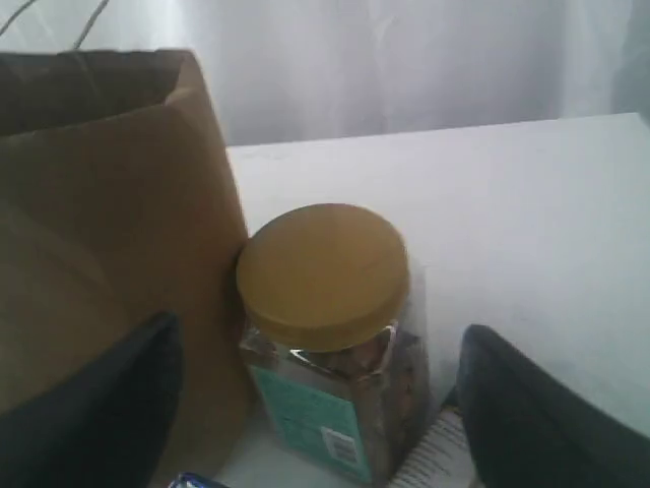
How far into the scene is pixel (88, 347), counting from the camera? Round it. 10 inches.
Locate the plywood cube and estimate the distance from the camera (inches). Plywood cube not visible.
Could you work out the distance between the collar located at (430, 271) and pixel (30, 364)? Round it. Collar not found.
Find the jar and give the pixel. (326, 275)
